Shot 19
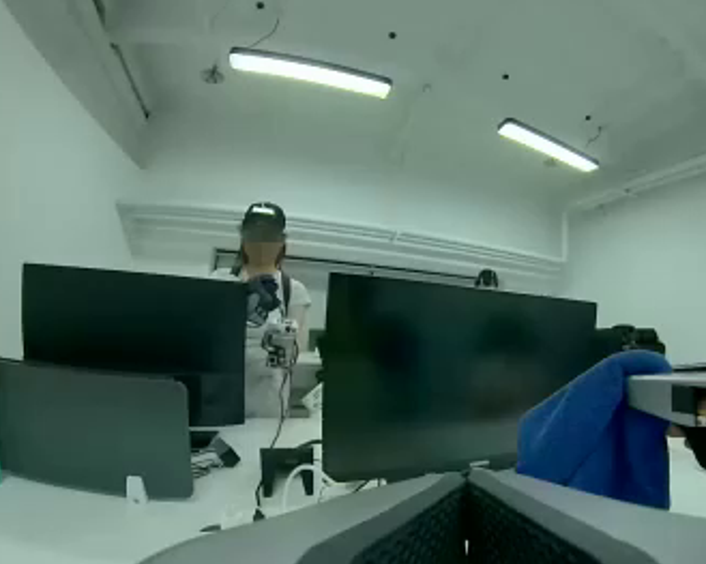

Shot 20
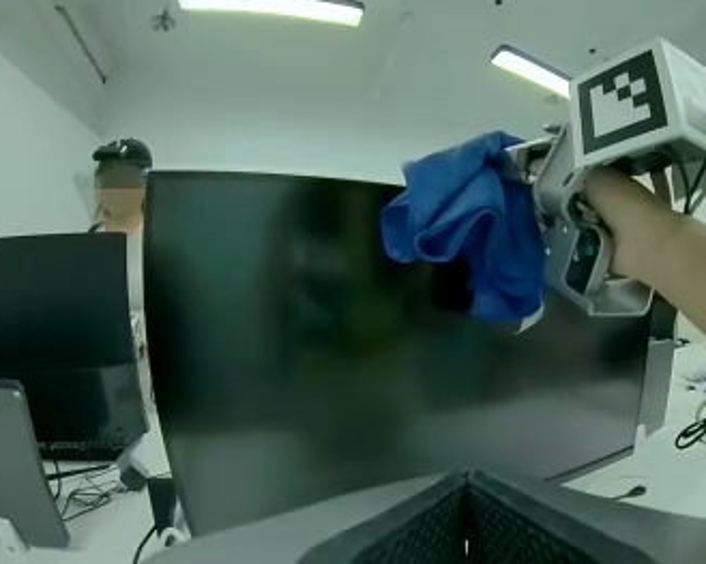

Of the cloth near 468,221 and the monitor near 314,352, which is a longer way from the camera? The monitor.
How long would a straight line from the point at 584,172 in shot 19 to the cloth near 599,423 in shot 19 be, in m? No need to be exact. 4.4 m.
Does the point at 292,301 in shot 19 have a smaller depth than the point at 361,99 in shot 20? Yes.
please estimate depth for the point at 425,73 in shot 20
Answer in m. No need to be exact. 2.9 m.
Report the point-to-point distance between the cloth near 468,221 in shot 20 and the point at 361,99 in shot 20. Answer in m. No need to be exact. 3.3 m.
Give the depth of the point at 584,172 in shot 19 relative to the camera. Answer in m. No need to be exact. 3.3 m.
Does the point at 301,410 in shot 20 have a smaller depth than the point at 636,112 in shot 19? Yes.
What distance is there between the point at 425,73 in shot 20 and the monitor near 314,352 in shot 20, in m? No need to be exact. 3.4 m.
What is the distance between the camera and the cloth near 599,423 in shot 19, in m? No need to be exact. 0.2 m.
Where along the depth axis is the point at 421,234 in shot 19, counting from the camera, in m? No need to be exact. 3.4 m.
